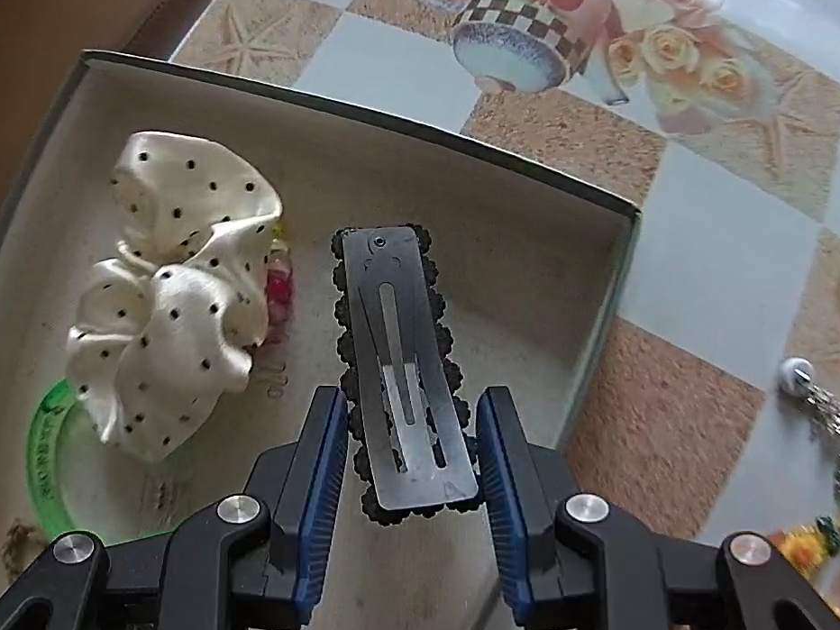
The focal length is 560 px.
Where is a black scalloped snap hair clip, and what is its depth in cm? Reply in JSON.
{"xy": [402, 373], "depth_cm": 12.7}
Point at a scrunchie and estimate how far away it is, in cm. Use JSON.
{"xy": [172, 310], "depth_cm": 12.9}
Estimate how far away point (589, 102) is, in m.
0.181
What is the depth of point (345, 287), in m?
0.138
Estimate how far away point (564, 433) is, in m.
0.131
